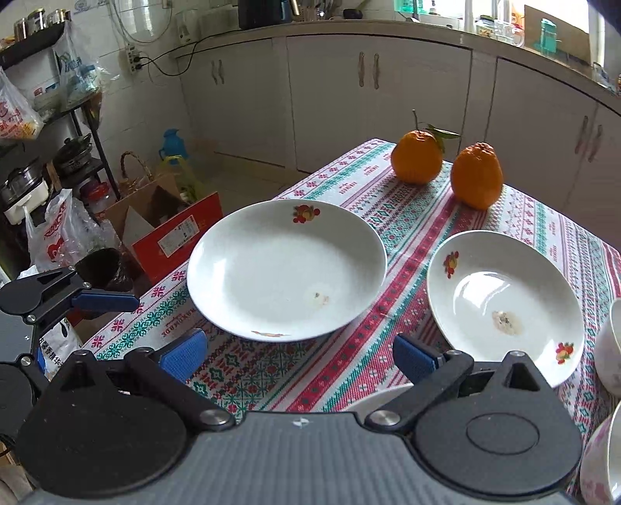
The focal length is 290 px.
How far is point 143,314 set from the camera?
0.853ft

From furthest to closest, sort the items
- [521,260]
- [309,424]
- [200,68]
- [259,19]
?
[200,68], [259,19], [521,260], [309,424]

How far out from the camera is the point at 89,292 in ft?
0.608

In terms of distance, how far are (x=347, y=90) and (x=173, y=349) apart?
1170 mm

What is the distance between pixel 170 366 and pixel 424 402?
0.088m

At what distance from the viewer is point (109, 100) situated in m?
1.140

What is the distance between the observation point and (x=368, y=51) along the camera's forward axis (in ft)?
2.711

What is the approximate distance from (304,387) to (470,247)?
0.220 m

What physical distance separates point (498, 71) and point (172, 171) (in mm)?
1362

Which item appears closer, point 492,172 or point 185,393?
point 185,393

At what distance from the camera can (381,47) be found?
2.582ft

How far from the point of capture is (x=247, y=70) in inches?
45.79

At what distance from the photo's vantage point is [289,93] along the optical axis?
3.737 ft

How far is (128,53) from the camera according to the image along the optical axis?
1045 mm

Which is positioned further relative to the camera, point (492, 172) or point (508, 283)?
point (492, 172)

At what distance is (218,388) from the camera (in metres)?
0.208

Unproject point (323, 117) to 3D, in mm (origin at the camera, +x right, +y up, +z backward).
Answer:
(100, 644, -1135)

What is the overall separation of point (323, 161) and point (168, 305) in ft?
3.869

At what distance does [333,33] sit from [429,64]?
38.4 cm

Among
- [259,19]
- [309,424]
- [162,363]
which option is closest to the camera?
[309,424]

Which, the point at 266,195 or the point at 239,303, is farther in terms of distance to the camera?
the point at 266,195

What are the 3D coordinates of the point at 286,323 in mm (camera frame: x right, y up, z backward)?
(-12, -47, -240)

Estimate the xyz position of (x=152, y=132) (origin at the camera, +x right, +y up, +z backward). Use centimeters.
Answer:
(-90.4, 81.9, -146.6)
